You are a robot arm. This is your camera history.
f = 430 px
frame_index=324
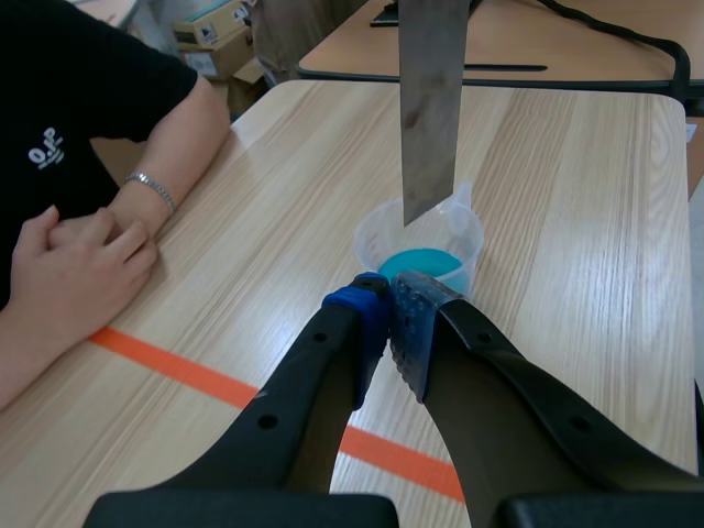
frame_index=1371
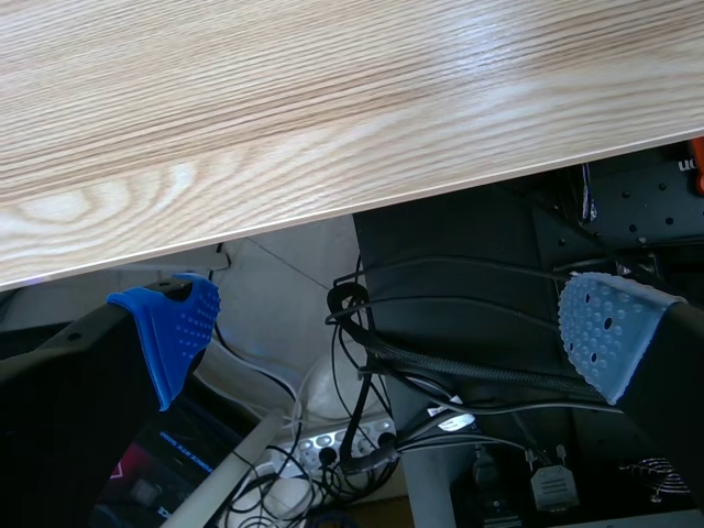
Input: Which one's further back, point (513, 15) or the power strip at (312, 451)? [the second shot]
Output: power strip at (312, 451)
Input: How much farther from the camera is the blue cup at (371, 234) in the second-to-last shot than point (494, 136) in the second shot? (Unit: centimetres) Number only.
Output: 17.8
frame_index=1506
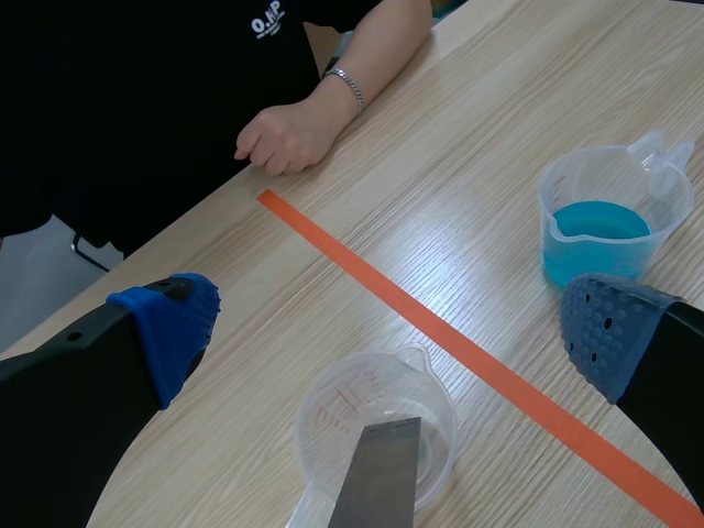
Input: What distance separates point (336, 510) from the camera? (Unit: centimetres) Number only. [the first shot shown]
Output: 4.4
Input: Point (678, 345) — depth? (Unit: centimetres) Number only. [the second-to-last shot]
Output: 7.6
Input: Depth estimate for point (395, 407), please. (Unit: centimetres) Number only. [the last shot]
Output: 32.2
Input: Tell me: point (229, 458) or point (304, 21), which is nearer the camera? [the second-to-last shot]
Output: point (304, 21)
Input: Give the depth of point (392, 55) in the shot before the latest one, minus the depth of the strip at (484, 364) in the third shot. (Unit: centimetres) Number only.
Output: -16.2
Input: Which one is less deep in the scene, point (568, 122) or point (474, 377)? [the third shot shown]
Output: point (474, 377)
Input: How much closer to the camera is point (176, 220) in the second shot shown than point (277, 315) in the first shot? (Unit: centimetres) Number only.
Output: 21.6
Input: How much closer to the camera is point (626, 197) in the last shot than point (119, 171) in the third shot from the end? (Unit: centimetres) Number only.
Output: 28.8
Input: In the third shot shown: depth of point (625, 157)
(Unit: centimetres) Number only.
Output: 31.6
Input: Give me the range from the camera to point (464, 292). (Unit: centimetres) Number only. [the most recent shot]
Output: 37.5
